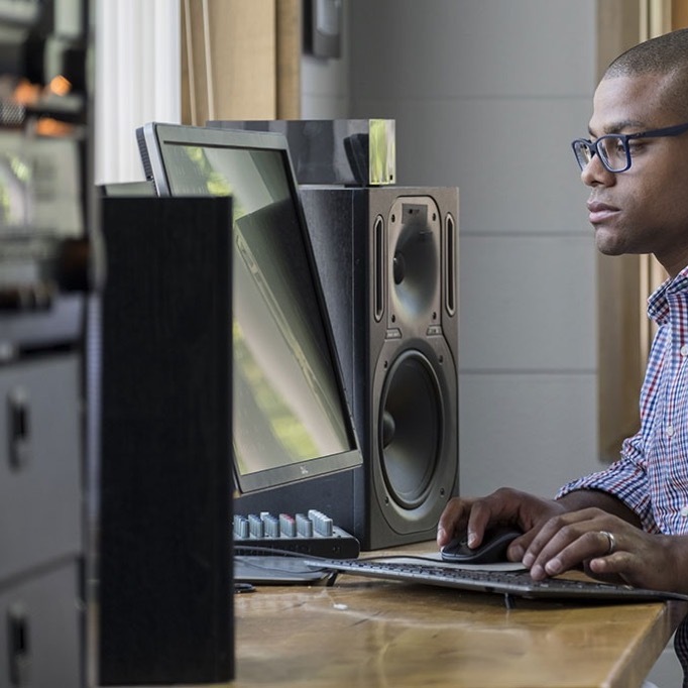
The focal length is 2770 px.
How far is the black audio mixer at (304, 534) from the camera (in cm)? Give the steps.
Endpoints: (233, 536), (359, 542)
Real size ≈ 12.4 cm
Size in pixels = √((359 − 233)² + (542 − 536)²) = 126 px
Distance = focal length × real size / size in pixels = 2770 × 12.4 / 126 = 272.6 cm
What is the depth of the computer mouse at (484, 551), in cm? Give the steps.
Endpoints: (440, 554), (521, 535)
Real size ≈ 7.9 cm
Size in pixels = √((521 − 440)² + (554 − 535)²) = 83 px
Distance = focal length × real size / size in pixels = 2770 × 7.9 / 83 = 263.7 cm
